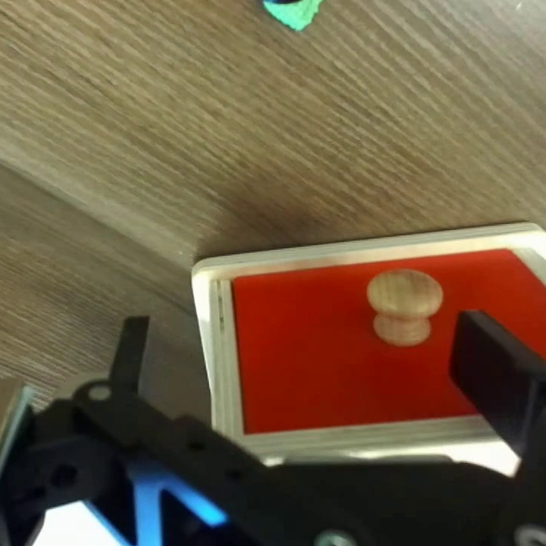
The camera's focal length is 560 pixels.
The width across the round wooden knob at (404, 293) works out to 22 mm.
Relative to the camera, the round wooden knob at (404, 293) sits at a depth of 196 mm.
